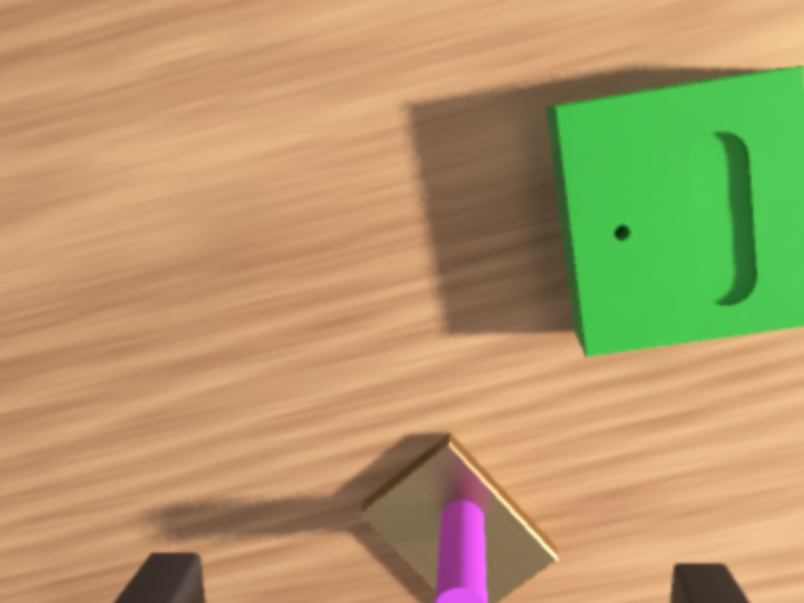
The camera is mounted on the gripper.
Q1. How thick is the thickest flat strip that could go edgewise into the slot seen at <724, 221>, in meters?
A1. 0.021

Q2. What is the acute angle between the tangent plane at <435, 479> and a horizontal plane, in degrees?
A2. 0

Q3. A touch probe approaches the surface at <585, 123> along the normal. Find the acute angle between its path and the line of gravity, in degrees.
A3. 0

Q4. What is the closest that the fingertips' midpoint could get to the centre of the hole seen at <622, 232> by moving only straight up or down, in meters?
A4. 0.068

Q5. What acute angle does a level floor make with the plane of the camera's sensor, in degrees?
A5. 16

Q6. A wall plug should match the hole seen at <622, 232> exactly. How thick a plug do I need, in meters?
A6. 0.006

